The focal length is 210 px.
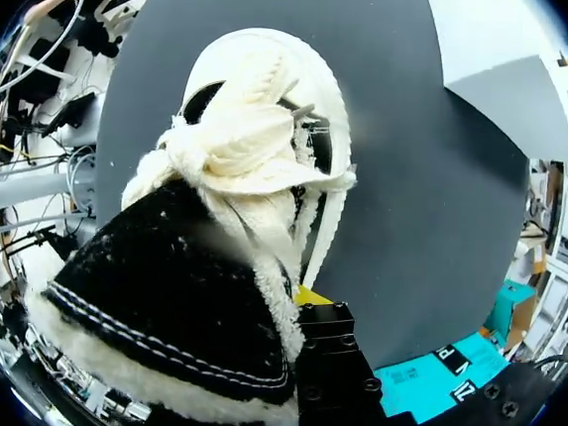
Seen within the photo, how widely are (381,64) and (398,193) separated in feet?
0.428

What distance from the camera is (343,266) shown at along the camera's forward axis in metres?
0.192

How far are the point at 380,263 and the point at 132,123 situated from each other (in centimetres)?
28.7

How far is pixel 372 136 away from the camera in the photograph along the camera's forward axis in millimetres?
166

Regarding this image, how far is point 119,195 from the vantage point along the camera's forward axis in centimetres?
16.7

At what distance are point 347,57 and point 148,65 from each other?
19.9 centimetres

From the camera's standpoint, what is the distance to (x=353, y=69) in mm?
152

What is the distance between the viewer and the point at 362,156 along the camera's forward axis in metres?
0.169

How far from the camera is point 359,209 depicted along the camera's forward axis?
0.180 m

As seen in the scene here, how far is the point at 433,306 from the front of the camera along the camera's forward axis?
213 millimetres

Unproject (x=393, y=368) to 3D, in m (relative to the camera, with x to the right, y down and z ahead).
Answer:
(0.172, 0.248, 0.230)

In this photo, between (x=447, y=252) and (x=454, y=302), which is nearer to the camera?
(x=447, y=252)

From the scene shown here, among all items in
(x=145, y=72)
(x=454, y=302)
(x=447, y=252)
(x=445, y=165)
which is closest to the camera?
(x=145, y=72)

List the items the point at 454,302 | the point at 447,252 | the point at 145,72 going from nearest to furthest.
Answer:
the point at 145,72, the point at 447,252, the point at 454,302

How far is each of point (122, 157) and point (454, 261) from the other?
1.325ft

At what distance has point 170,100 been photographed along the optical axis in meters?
0.151

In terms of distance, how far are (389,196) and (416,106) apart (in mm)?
101

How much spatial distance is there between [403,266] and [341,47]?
0.765 feet

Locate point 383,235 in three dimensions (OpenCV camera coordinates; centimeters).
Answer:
(9.6, 2.2, 18.7)

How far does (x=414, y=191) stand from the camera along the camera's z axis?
0.586ft

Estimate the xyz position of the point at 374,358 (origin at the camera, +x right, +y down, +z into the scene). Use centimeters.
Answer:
(12.8, 20.9, 22.6)

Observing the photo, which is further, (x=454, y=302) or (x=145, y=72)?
(x=454, y=302)

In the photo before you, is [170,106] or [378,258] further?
[378,258]
